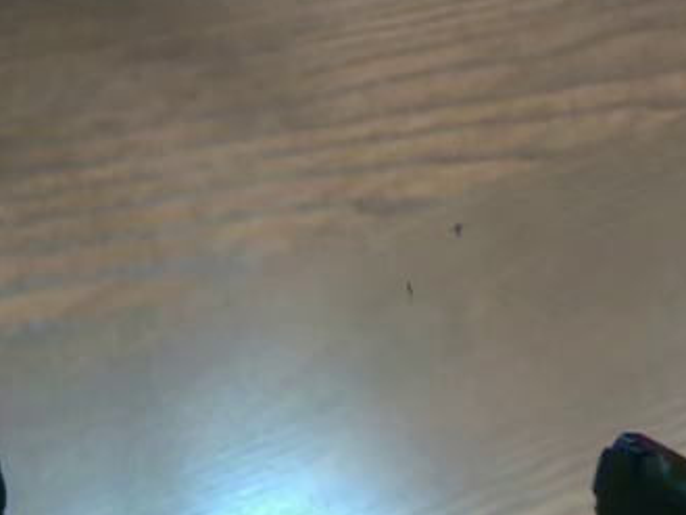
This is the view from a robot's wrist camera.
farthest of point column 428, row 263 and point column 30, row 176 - Point column 428, row 263
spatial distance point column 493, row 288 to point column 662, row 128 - 14 centimetres
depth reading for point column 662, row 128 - 38 centimetres
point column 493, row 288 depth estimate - 34 centimetres
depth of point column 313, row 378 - 31 centimetres
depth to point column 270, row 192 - 31 centimetres
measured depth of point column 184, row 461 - 30 centimetres
